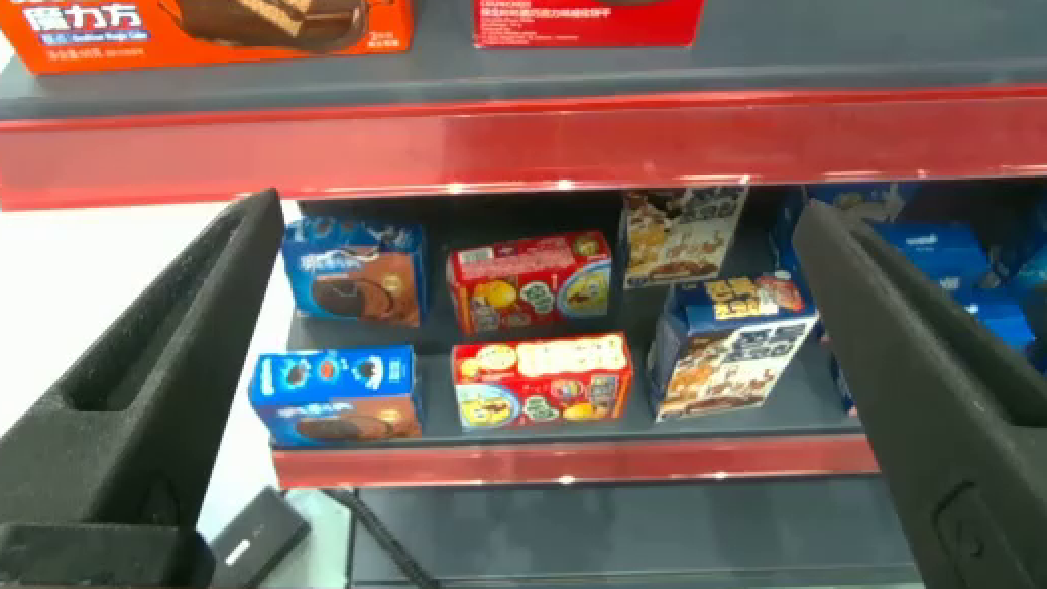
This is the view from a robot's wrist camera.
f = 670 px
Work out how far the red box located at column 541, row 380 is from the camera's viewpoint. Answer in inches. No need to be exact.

Somewhere near 21in.

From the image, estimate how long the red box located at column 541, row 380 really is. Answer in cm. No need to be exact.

Approximately 15cm.

